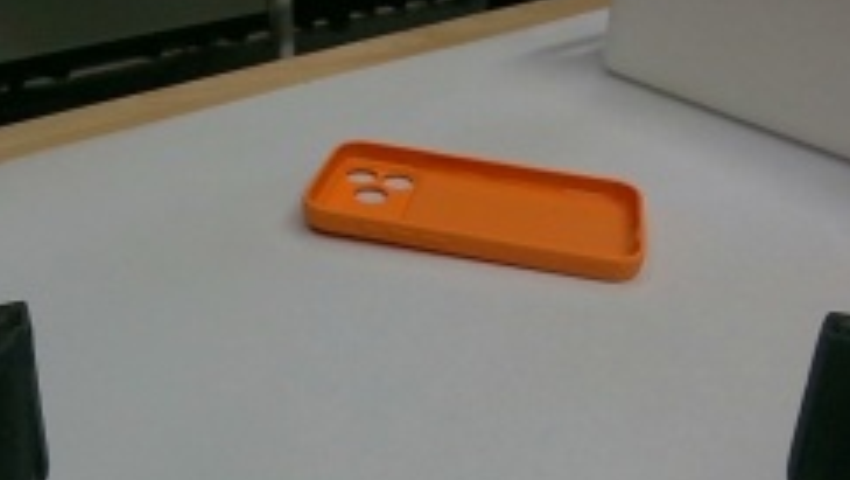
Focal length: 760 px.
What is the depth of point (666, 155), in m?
0.412
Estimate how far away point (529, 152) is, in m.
0.418
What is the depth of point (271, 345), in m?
0.287
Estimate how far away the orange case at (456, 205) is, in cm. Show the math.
True size ~ 15.6 cm
Edge pixels: (311, 183), (643, 235)
Size in the image = sqrt((643 - 311)**2 + (235 - 183)**2) = 336 px
Depth = focal length * true size / size in the image = 760 * 15.6 / 336 = 35.3 cm
